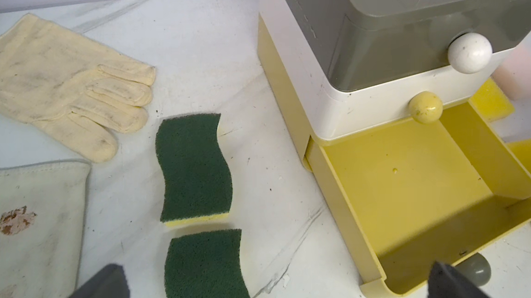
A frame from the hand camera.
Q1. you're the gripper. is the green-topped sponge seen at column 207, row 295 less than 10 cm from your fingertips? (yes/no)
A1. No.

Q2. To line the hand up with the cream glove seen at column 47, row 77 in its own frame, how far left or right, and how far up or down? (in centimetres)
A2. 29.8 cm left / 6.1 cm down.

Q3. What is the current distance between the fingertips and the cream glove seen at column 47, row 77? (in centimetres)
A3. 43.2 cm.

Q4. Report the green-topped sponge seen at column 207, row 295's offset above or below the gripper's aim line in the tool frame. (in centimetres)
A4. 17.2 cm down.

